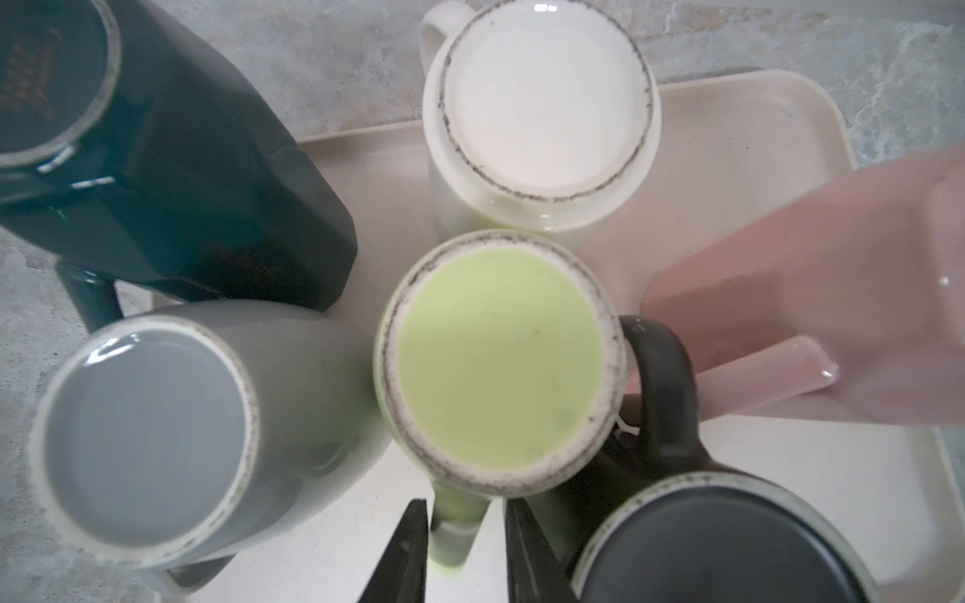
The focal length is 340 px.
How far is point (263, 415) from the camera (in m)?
0.082
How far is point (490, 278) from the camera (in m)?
0.094
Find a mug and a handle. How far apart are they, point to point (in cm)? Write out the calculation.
Mug: at (209, 425), depth ~ 8.1 cm
Handle: at (92, 292), depth ~ 10.3 cm
Offset across the image ~ 6.2 cm
Depth offset = 10.3 - 8.1 = 2.2 cm
Straight-line distance = sqrt(offset across the image**2 + depth offset**2) = sqrt(6.2**2 + 2.2**2) = 6.6 cm
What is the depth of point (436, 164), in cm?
11.5
